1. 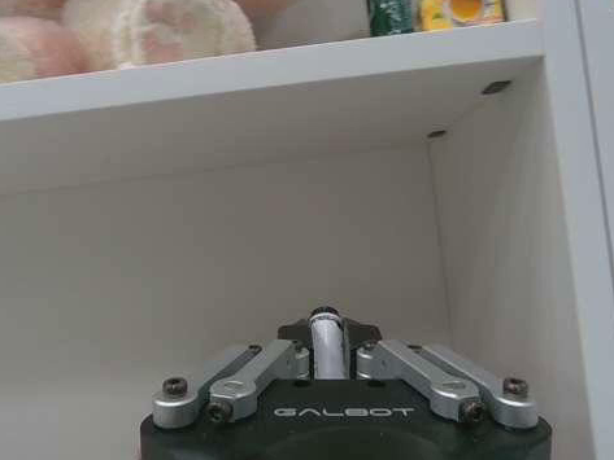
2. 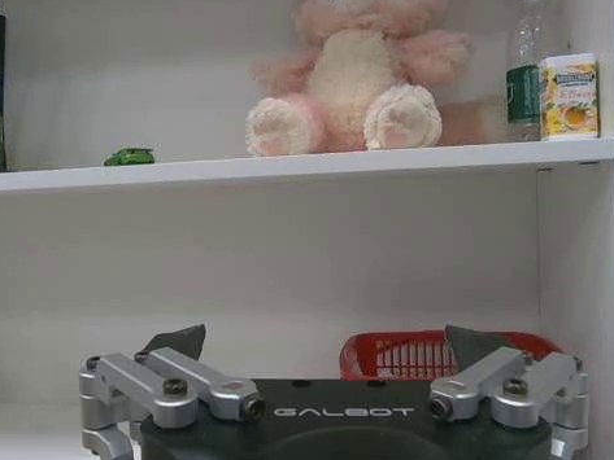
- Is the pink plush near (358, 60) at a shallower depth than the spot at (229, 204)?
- yes
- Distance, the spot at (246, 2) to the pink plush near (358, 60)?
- about 0.240 m
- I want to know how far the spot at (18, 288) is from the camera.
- about 0.792 m
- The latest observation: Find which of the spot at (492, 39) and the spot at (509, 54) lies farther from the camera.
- the spot at (492, 39)
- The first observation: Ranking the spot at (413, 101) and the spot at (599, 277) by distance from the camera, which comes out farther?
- the spot at (413, 101)
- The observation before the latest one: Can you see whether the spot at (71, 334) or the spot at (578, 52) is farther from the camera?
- the spot at (71, 334)
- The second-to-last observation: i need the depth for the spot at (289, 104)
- about 0.273 m
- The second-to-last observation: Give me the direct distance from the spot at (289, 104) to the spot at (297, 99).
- about 0.011 m
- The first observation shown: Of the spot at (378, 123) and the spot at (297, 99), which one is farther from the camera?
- the spot at (378, 123)
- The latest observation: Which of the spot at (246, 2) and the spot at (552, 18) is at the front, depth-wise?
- the spot at (552, 18)
